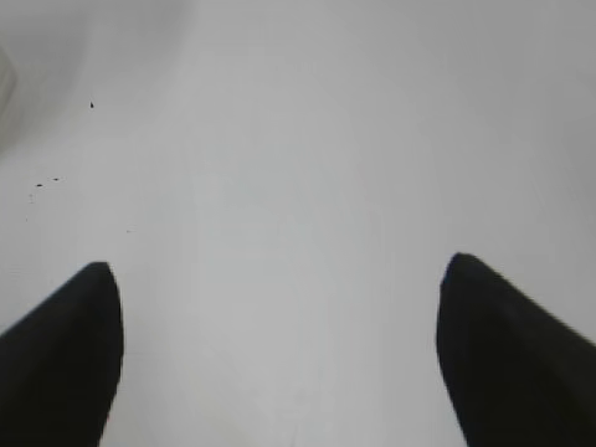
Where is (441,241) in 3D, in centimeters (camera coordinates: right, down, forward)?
(8.5, 1.1, 36.6)

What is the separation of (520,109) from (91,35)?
13.29 inches

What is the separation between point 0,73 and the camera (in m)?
0.42

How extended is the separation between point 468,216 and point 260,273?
13.2cm

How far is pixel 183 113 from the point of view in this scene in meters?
0.43

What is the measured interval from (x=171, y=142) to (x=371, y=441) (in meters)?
0.23

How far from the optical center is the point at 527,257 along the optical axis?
35.9cm

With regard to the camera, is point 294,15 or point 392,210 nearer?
point 392,210

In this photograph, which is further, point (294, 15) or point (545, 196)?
point (294, 15)

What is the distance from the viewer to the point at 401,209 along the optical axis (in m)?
0.38

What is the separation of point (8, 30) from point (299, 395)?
386mm

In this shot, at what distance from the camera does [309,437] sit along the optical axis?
0.999ft

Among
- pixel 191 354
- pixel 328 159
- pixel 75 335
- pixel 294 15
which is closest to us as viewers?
pixel 75 335

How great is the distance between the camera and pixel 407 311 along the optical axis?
0.34 metres

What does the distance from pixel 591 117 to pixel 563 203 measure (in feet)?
0.27

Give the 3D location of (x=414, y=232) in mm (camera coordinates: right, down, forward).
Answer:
(70, 5, 370)

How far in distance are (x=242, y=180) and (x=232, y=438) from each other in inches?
6.32

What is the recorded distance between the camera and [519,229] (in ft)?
1.22

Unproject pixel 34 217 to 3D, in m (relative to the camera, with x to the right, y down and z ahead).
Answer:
(-0.166, -0.004, 0.383)

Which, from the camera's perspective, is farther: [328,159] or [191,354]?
[328,159]

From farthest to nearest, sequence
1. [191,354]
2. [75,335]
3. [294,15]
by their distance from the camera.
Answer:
[294,15]
[191,354]
[75,335]

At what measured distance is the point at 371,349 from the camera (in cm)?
32.9

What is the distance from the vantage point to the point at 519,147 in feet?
1.33
